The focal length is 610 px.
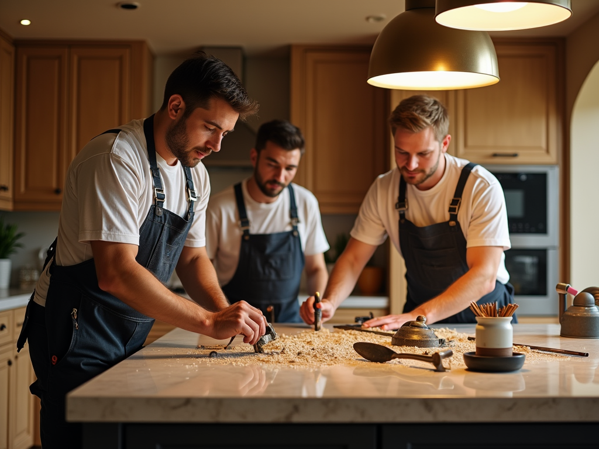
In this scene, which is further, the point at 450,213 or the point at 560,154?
the point at 560,154

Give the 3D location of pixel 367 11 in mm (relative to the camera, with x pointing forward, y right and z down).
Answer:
(3557, 393, -1239)

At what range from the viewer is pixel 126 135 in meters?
1.71

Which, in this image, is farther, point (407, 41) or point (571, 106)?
point (571, 106)

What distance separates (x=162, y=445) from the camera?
3.71 ft

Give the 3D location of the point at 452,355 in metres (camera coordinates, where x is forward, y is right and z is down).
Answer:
(1.49, 0.37, 0.32)

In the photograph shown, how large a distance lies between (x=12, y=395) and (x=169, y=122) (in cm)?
249

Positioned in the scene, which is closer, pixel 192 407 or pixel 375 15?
pixel 192 407

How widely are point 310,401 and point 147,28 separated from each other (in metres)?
3.33

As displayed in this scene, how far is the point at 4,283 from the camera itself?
403cm

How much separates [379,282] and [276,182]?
164 cm

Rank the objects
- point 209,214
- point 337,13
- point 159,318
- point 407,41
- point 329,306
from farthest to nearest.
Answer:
point 337,13 → point 209,214 → point 329,306 → point 407,41 → point 159,318

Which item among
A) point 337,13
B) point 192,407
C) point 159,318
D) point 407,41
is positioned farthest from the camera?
point 337,13

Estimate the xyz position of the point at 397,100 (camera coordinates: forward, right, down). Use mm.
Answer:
(3900, 625, -792)

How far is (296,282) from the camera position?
10.2 ft

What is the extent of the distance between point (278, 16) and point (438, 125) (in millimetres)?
1662

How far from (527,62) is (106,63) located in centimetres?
278

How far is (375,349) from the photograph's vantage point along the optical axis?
4.81 ft

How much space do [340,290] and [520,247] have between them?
72.8 inches

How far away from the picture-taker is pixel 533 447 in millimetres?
1138

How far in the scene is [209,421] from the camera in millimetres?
1099

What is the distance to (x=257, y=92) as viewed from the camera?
15.0 ft

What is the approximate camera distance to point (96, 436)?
1.12m
